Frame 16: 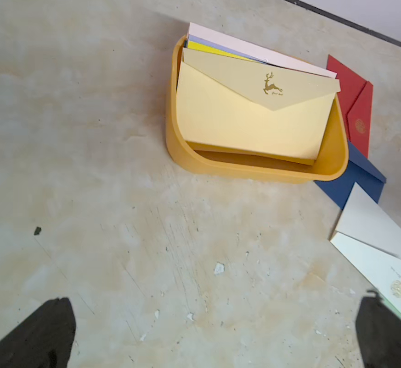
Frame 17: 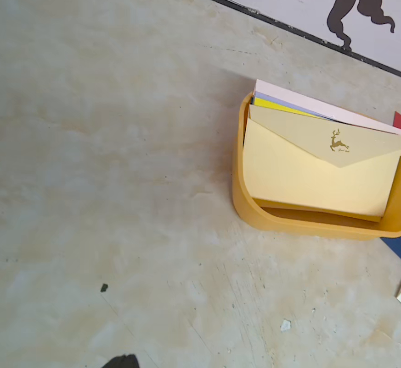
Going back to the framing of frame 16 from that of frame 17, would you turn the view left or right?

right

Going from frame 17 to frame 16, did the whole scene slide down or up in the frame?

up

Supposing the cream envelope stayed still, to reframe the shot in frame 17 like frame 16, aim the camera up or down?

down

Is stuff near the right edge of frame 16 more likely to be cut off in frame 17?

yes

